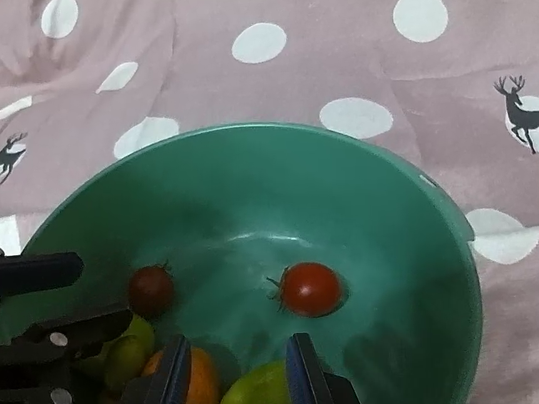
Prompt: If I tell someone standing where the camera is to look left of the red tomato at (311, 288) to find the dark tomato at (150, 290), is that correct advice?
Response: yes

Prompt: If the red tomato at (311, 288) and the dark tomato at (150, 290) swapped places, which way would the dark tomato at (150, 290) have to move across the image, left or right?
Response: right

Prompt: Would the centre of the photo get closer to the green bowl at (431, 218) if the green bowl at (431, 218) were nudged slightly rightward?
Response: no

